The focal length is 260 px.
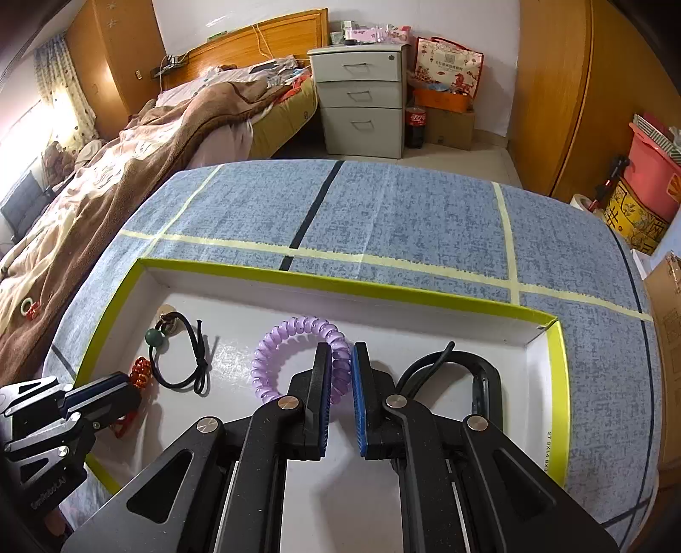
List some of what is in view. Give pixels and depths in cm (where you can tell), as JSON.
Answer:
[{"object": "brown blanket", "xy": [127, 171], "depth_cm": 47.1}, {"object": "green bead", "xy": [155, 338], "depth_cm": 14.2}, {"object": "black wristband", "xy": [481, 377], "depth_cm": 10.4}, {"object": "purple spiral hair tie", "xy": [293, 336]}]

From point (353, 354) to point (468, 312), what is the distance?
5.8 centimetres

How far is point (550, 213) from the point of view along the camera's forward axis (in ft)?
0.581

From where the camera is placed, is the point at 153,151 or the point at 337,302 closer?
the point at 337,302

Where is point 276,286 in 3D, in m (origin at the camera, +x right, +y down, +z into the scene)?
(-0.033, 0.000, 0.137)

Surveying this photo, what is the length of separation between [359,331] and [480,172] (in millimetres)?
1284

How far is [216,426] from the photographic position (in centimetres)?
6.4

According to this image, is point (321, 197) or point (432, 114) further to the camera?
point (432, 114)

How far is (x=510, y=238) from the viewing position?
0.543ft

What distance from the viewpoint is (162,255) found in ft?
0.656

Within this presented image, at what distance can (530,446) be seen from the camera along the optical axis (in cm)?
8.7

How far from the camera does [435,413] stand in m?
0.110

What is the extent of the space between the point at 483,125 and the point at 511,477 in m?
1.717

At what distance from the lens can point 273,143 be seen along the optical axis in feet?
2.755

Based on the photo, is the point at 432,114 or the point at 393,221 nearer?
the point at 393,221

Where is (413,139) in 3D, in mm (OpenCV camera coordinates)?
(383, -751, 1158)

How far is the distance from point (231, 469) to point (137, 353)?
0.143 meters

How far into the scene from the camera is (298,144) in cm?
127.4
